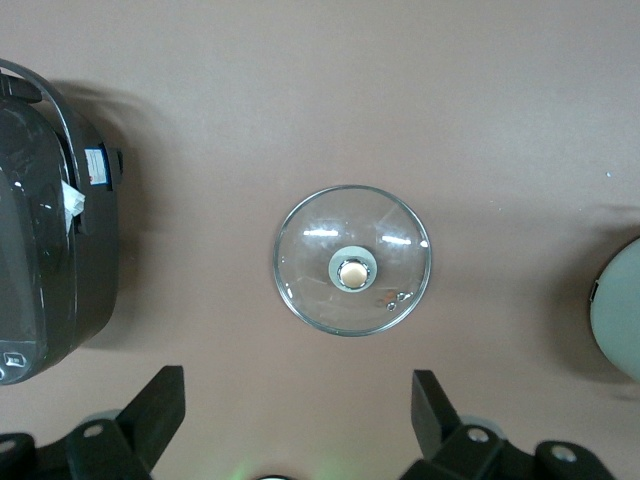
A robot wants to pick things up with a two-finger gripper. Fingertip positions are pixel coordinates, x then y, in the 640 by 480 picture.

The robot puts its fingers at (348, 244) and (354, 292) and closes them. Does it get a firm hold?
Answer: Yes

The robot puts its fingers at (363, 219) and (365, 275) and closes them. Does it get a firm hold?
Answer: No

